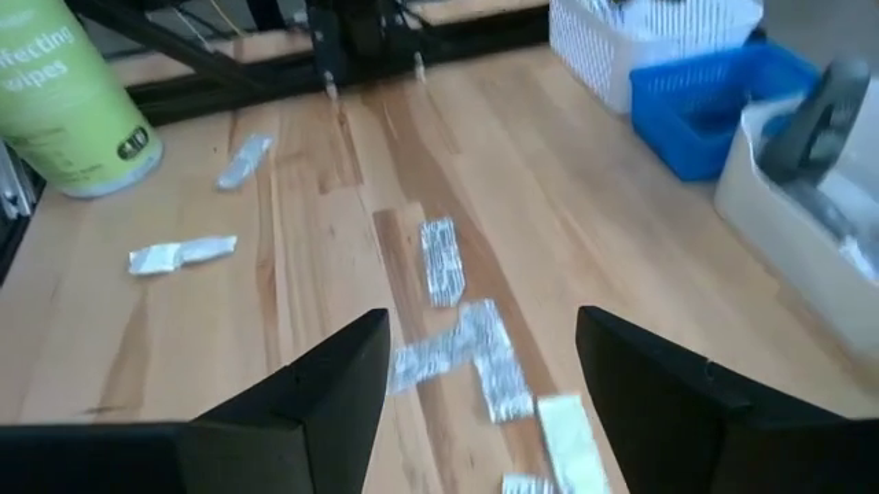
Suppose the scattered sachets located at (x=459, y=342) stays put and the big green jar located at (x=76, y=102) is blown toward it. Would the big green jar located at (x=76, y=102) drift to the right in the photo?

Yes.

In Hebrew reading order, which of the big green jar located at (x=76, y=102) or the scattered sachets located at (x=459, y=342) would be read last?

The big green jar.

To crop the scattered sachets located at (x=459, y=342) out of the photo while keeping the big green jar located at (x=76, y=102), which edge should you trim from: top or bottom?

Bottom.

